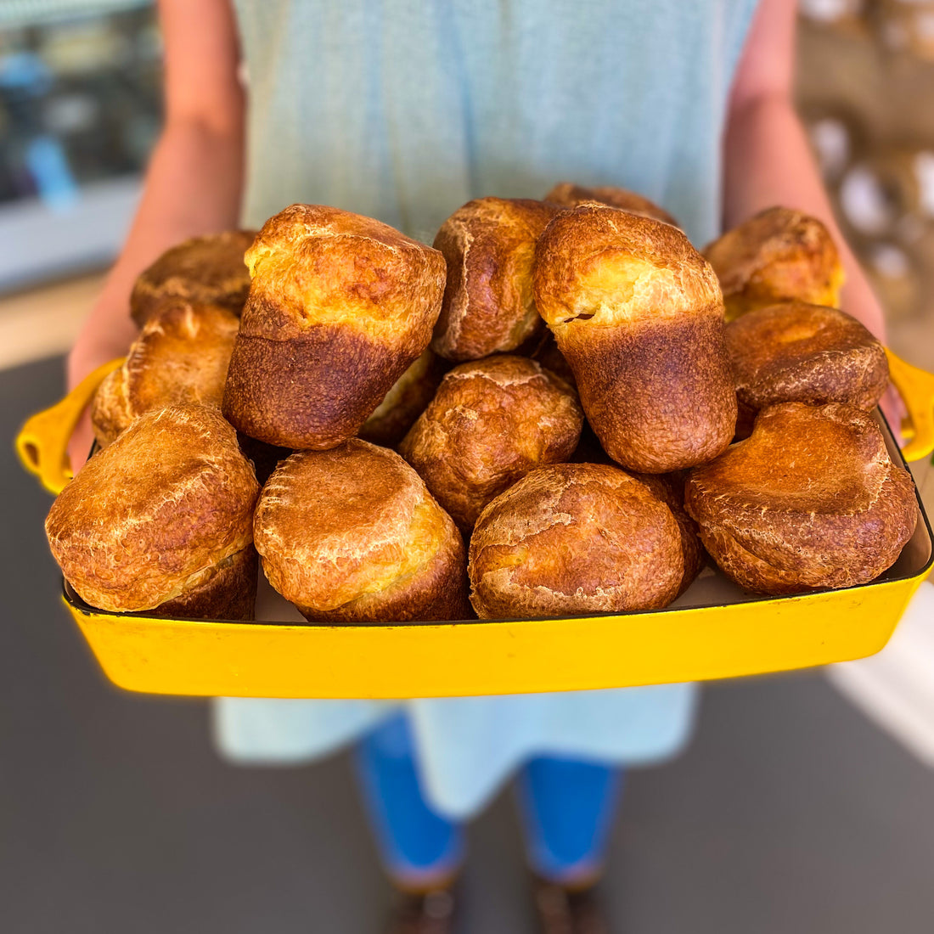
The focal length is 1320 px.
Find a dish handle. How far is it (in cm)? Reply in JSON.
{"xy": [57, 431], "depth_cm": 70.9}
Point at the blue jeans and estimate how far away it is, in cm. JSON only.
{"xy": [439, 841], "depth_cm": 126.2}
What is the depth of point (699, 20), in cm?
83.1
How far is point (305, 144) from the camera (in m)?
0.903
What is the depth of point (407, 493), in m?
0.640
